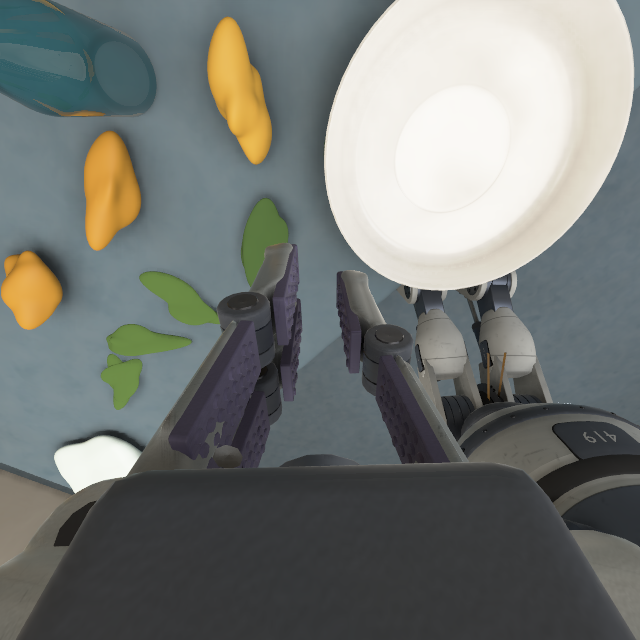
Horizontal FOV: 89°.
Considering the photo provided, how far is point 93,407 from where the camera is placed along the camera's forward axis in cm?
52.4

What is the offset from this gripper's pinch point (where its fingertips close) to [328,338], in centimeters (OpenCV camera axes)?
(1.3, 3.1, 32.4)

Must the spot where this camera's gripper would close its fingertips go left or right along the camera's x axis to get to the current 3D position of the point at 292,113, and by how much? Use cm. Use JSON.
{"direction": "left", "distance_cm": 2.6}

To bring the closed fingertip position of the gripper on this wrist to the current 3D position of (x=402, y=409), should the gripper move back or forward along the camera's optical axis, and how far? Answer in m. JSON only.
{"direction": "back", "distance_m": 0.055}

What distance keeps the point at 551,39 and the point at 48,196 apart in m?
0.50

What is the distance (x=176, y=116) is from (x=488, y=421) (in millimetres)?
565

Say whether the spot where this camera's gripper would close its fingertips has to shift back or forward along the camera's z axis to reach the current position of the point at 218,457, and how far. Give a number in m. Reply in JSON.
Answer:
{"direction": "back", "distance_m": 0.107}

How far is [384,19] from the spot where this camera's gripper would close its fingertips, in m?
0.24

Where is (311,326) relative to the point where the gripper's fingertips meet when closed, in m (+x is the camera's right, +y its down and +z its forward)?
(-0.011, 0.013, 0.312)

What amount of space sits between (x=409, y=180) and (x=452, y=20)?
0.409 ft

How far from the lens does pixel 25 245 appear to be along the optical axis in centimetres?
37.8

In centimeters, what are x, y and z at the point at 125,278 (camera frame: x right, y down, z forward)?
(-24.3, -5.2, 40.2)

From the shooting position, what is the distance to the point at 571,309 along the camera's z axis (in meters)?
1.33

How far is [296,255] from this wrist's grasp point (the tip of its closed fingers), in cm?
2.5

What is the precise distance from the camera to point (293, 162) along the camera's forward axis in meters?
0.34

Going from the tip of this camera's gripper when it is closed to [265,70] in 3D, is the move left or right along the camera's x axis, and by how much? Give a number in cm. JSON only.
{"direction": "left", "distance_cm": 4.9}

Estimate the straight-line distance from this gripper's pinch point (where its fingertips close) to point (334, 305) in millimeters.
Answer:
296

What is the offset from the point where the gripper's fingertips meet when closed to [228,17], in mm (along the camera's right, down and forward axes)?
(-70, -228, 115)

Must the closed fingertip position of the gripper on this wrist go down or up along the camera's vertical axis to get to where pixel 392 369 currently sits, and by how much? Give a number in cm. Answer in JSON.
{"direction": "down", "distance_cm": 1.8}

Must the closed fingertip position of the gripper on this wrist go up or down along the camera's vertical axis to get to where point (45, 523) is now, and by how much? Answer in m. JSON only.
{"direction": "down", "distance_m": 0.031}
